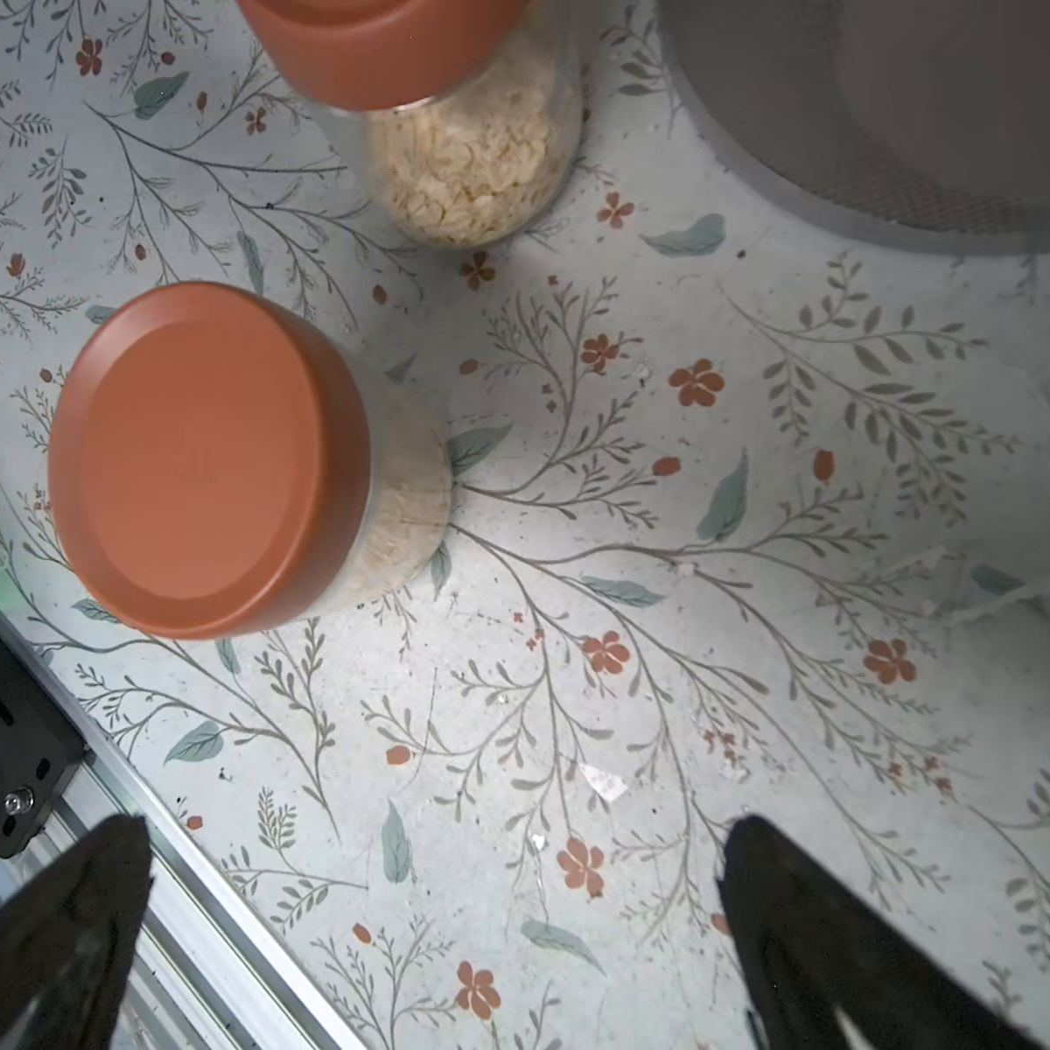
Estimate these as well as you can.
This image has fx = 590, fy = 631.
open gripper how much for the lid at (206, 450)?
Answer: 82 millimetres
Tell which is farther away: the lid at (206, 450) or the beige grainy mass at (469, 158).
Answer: the beige grainy mass
